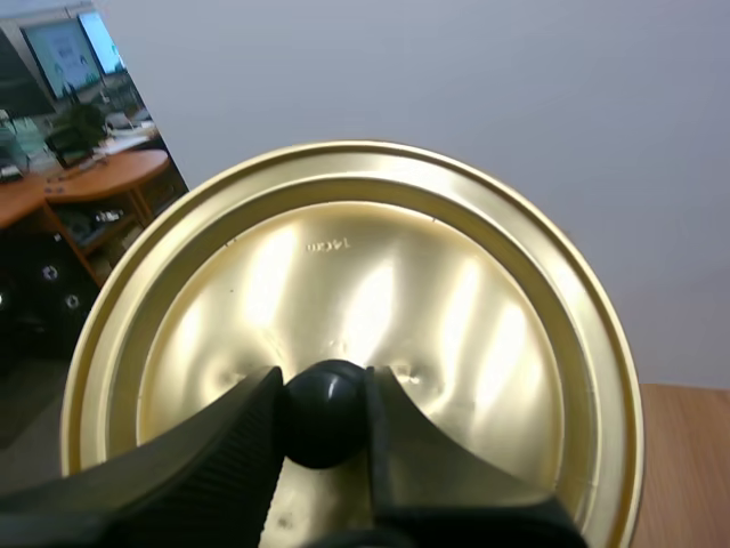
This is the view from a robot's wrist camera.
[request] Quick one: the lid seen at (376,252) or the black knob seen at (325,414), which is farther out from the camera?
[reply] The lid
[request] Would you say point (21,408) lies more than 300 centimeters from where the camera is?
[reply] No
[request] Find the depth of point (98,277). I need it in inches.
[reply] 86.3 inches
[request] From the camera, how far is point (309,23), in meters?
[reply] 0.423 meters
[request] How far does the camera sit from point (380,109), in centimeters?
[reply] 45.6 centimeters
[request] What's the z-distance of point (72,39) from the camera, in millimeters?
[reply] 2683 millimeters
